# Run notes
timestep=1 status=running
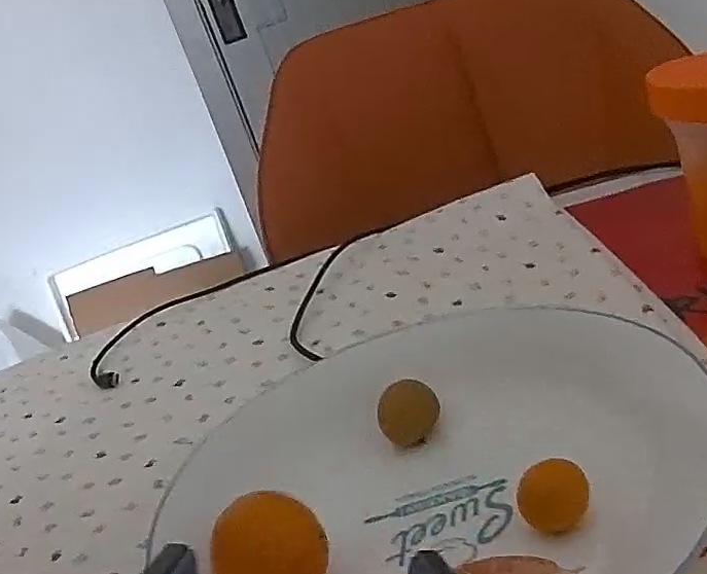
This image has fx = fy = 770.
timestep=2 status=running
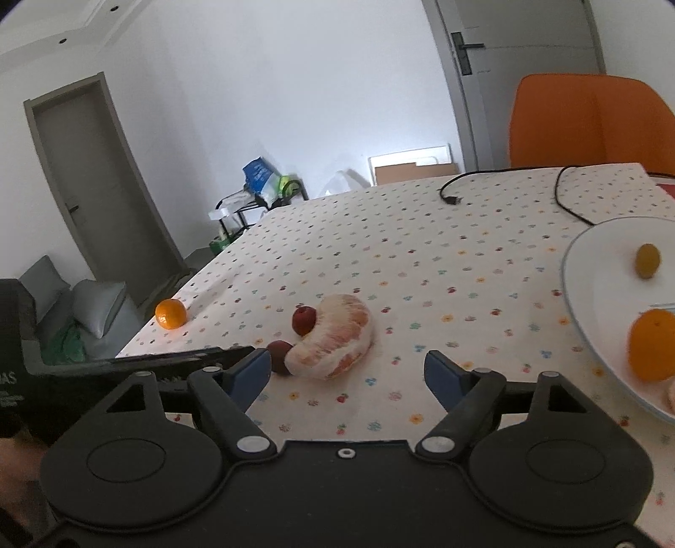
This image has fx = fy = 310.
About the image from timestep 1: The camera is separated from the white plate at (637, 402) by 10.6 inches.
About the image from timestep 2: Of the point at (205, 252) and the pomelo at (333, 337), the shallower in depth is the pomelo at (333, 337).
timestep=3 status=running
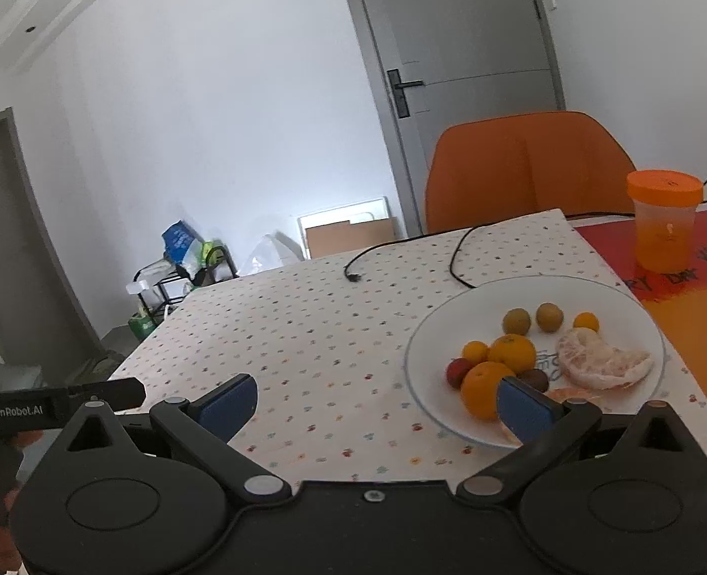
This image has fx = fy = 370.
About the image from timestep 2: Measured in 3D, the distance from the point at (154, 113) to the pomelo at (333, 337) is 105.7 inches.
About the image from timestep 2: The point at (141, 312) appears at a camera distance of 85.4 inches.
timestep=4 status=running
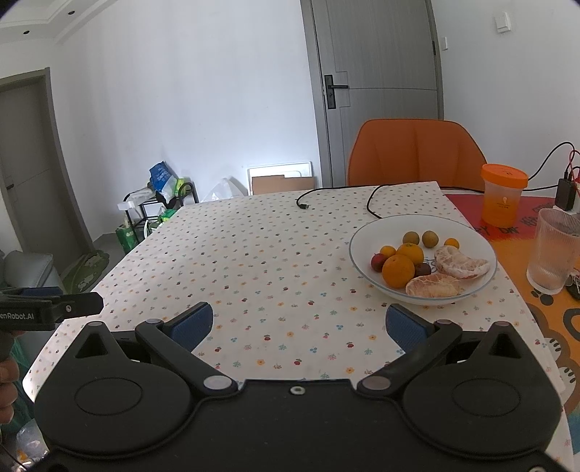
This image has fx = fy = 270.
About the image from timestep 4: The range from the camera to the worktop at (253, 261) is 16.9 inches.
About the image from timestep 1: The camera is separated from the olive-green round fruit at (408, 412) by 12.4 inches.
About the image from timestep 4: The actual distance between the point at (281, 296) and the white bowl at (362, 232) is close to 6.0 inches.
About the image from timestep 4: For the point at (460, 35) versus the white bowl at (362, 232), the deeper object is the point at (460, 35).
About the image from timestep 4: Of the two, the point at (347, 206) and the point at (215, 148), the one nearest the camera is the point at (347, 206).
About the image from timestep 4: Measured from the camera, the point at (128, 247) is 80.5 inches away.
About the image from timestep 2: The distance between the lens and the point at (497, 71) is 45.4 inches.
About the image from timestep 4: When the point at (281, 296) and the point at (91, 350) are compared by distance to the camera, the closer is the point at (91, 350).
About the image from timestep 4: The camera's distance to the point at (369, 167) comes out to 30.7 inches.
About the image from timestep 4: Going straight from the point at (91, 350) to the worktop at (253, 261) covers 14.4 inches.
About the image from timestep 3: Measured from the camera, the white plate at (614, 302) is 10.6 inches away.
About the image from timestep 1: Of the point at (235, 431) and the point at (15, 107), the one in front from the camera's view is the point at (235, 431).
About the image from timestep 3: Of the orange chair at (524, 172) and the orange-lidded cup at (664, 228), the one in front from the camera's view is the orange-lidded cup.
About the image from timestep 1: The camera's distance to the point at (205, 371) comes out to 18.5 inches.
